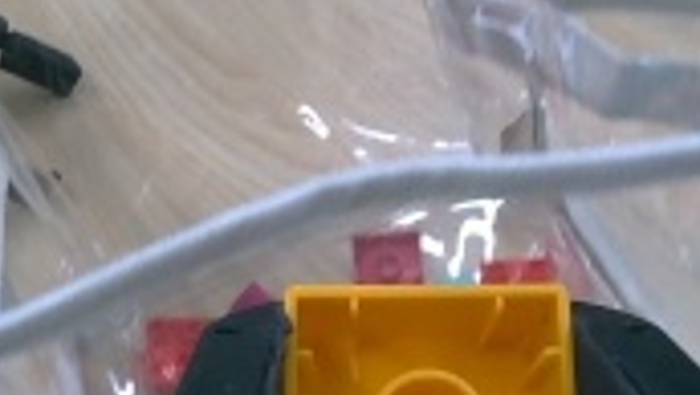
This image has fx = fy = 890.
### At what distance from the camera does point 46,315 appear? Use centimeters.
15.8 cm

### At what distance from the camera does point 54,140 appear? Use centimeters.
47.6 cm

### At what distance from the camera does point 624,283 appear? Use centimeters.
38.4 cm

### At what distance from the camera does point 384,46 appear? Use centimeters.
49.2 cm

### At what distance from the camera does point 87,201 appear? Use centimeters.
44.7 cm

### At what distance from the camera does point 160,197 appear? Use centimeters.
44.4 cm

